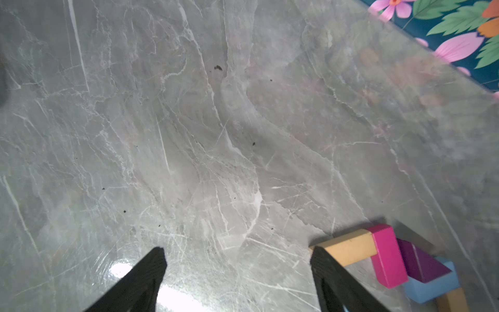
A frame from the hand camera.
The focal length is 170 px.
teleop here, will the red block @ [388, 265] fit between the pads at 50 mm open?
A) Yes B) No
A
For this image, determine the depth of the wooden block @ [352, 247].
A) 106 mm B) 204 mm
B
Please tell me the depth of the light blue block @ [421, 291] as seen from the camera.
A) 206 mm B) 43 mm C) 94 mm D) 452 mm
A
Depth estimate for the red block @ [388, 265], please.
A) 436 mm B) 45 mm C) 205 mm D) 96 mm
C
